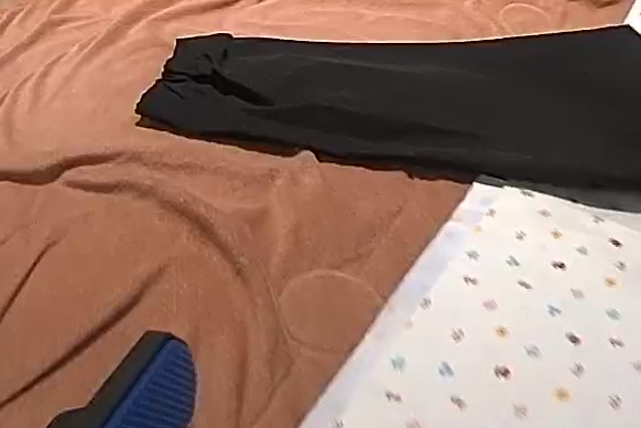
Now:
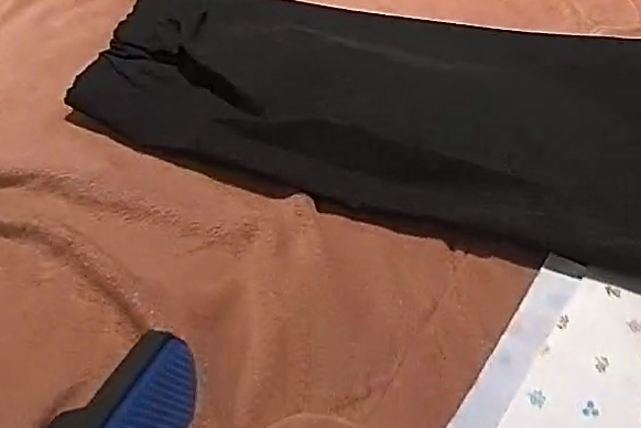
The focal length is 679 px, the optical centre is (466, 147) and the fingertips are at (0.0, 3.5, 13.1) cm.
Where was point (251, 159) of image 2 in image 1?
[271, 132]
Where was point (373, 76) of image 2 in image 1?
[349, 78]
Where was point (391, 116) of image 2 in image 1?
[363, 99]
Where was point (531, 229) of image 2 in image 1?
[467, 159]
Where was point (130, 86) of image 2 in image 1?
[180, 98]
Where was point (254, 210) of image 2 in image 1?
[275, 162]
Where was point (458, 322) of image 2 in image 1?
[416, 216]
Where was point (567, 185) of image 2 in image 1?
[492, 131]
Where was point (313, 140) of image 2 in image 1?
[313, 118]
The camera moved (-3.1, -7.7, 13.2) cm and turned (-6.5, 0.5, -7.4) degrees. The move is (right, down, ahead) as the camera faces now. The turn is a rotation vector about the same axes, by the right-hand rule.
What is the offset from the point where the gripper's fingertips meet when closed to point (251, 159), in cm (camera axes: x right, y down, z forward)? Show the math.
Same point in image 1: (271, 132)
Lens distortion: small
Without the rotation = (271, 132) rotated by (6.5, -0.5, 7.4) degrees = (271, 29)
Disparity in y = 29 - 159 = -130 px
Pixels from centre = 29 - 147 = -118 px
Depth = (focal length * move down - pixels from centre * move ahead) / disparity = (679 * (-7.7) - (-118) * 13.2) / (-130) = (-5228.3 - (-1557.6)) / (-130) = -3670.7 / (-130) = 28.2 cm
Right of the camera ~ -9.3 cm
Down from the camera ~ 0.5 cm
Offset = (right, down, depth) - fingertips = (-9.3, 0.5, 28.2) - (0.0, 3.5, 13.1) = (-9.3, -3.0, 15.1) cm
If I closed now, would that point be between the fingertips? no
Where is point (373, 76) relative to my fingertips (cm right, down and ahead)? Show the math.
Same point in image 1: (349, 78)
Lens distortion: small
Without the rotation = (349, 78) rotated by (6.5, -0.5, 7.4) degrees = (356, -16)
Disparity in y = -16 - 76 = -92 px
Pixels from centre = -16 - 147 = -163 px
Depth = (focal length * move down - pixels from centre * move ahead) / disparity = (679 * (-7.7) - (-163) * 13.2) / (-92) = (-5228.3 - (-2151.6)) / (-92) = -3076.7 / (-92) = 33.4 cm
Right of the camera = (x - centre x) * depth / focal length = (373 - 466) * 33.4 / 679 = -4.6 cm
Down from the camera = (y - centre y) * depth / focal length = (76 - 147) * 33.4 / 679 = -3.5 cm
Offset = (right, down, depth) - fingertips = (-4.6, -3.5, 33.4) - (0.0, 3.5, 13.1) = (-4.6, -7.0, 20.3) cm
If I closed now, would that point be between the fingertips? no
